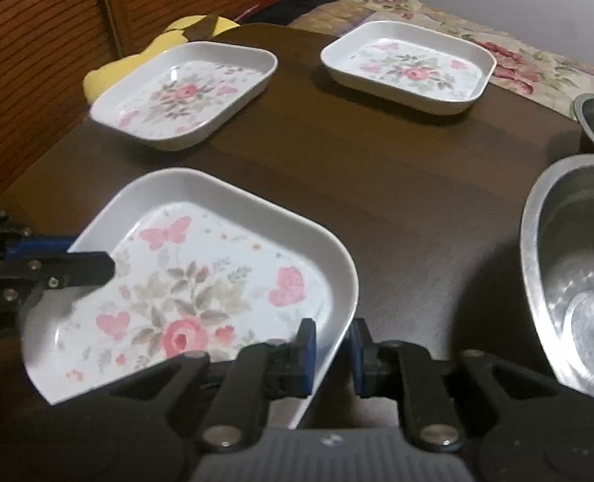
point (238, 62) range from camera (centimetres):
33.4
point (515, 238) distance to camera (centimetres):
19.8
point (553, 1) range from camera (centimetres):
122.0
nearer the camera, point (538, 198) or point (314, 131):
point (538, 198)
